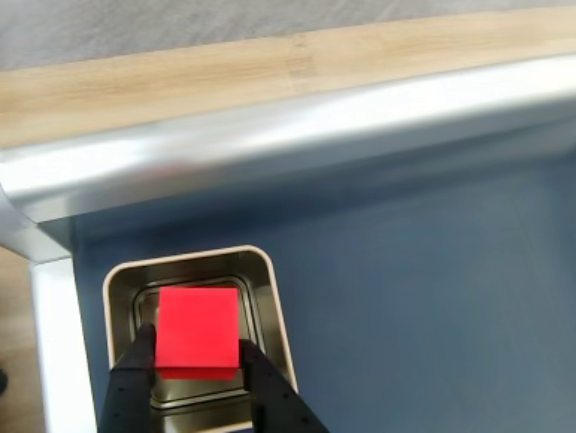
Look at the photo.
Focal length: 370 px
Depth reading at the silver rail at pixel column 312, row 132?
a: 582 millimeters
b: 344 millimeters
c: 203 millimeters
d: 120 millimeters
c
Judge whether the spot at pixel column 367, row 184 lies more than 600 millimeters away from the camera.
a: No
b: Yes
a
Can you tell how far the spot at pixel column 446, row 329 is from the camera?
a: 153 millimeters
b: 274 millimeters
b
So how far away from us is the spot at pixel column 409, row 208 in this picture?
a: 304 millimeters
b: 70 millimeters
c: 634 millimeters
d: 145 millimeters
a
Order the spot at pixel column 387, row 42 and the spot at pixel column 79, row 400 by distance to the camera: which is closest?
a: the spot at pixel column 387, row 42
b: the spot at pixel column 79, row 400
b
